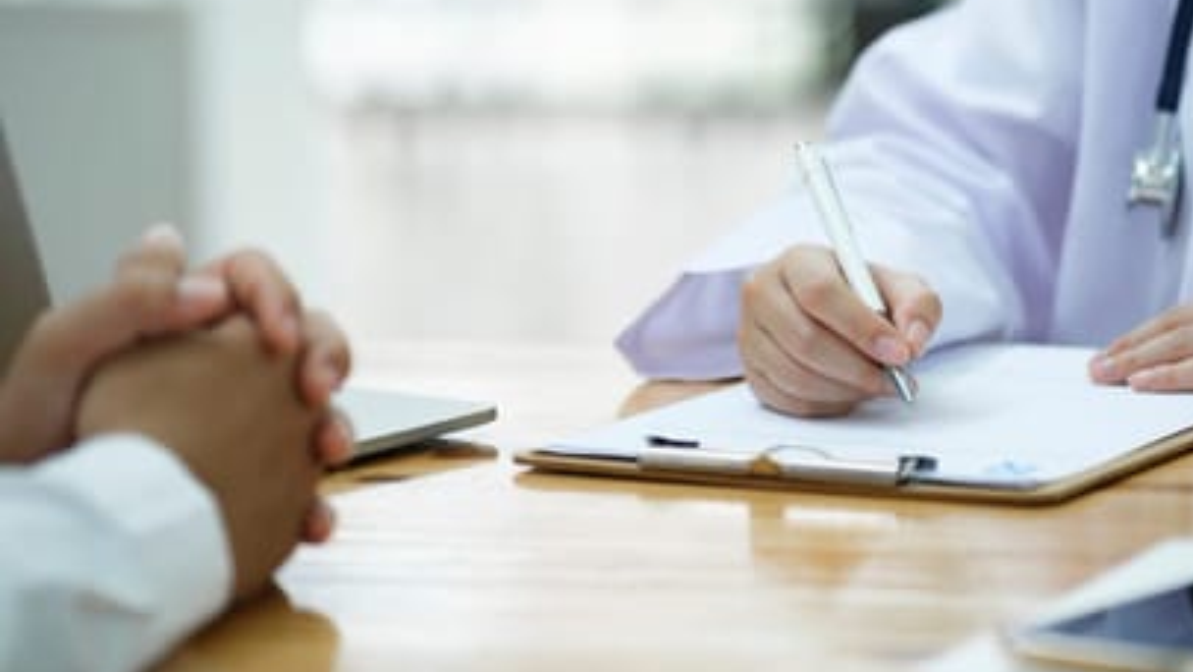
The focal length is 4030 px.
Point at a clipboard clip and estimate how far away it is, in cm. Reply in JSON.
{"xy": [782, 464], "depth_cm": 153.9}
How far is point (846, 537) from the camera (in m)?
1.45
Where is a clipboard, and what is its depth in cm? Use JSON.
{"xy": [923, 440], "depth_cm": 158.1}
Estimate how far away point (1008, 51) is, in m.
2.04
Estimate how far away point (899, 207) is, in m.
1.91
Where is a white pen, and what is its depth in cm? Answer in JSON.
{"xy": [846, 246], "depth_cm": 169.1}
